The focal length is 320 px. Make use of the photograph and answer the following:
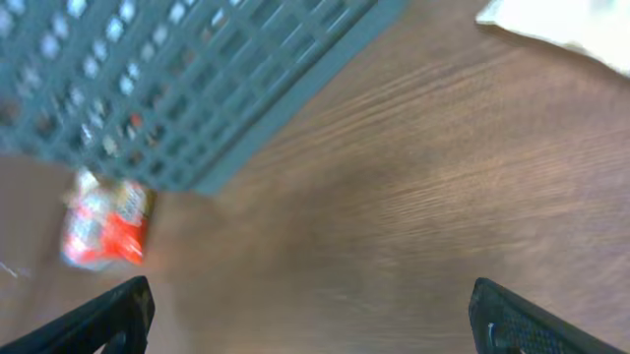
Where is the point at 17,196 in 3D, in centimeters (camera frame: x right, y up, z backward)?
(-81.2, -5.6, -87.1)

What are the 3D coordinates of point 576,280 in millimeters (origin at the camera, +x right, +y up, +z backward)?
(120, -48, -143)

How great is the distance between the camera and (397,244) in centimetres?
20.4

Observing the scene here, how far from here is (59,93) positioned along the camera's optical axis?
0.23m

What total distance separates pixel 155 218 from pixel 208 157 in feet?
0.59

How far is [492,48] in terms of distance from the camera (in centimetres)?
21.8

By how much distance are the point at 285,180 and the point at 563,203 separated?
206mm

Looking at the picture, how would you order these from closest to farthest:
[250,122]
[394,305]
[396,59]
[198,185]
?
[394,305], [396,59], [250,122], [198,185]

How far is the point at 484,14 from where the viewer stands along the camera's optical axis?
0.742 feet

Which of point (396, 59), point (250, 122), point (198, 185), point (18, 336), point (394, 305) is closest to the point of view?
point (394, 305)

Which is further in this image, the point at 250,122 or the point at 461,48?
the point at 250,122

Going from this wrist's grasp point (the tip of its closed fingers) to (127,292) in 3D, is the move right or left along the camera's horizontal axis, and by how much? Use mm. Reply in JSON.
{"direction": "left", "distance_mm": 48}

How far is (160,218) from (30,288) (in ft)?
1.76

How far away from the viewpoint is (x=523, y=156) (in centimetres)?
17.8

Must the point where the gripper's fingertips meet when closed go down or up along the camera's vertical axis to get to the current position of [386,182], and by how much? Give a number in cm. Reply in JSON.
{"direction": "up", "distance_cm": 3.0}

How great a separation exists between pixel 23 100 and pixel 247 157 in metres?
0.19

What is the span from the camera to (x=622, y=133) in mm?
154

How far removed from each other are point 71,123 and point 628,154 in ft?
1.16

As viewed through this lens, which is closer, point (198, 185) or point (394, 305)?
point (394, 305)

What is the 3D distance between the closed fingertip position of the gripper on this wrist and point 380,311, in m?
0.12

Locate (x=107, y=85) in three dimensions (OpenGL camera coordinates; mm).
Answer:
(-155, 69, -239)

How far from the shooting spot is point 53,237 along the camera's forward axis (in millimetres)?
753

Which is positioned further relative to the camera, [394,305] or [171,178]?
[171,178]

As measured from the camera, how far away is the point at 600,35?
6.41 inches

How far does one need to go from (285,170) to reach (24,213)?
931mm

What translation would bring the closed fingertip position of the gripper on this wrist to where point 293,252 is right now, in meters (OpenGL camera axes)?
(-0.015, -0.027, -0.163)

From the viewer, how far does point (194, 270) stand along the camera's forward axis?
0.34 m
